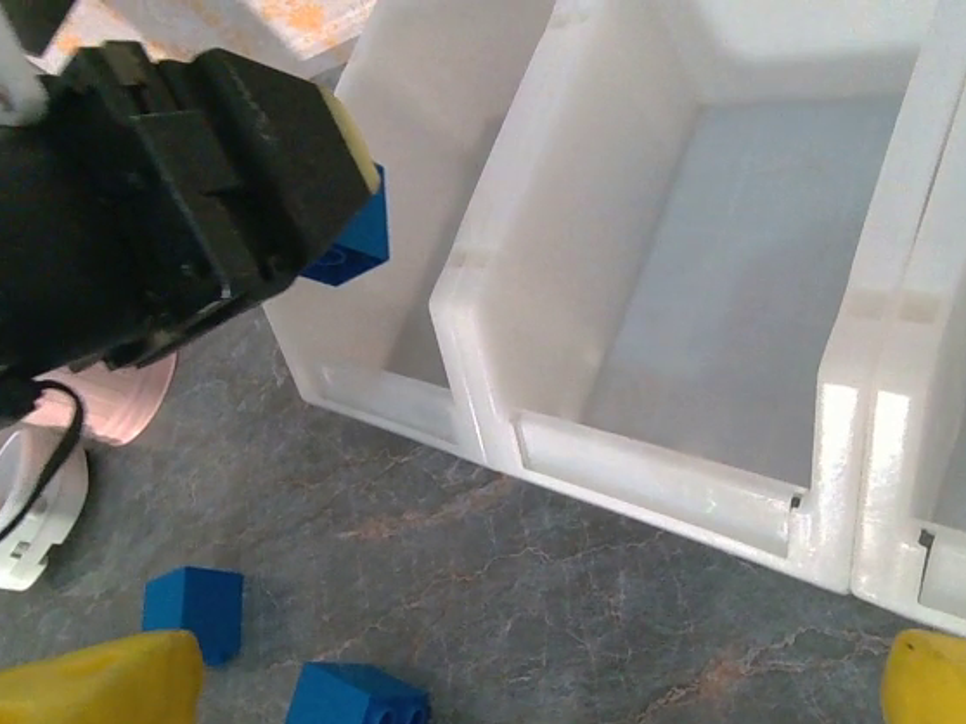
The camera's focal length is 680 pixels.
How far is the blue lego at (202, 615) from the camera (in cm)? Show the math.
True span ≈ 4.4 cm
Edges: (145, 611), (241, 619)
Span in the image = √((241 - 145)² + (619 - 611)²) = 96 px
Distance = focal length × true span / span in the image = 680 × 4.4 / 96 = 31.2 cm
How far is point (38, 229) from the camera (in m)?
0.15
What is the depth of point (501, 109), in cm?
33.6
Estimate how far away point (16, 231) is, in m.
0.14
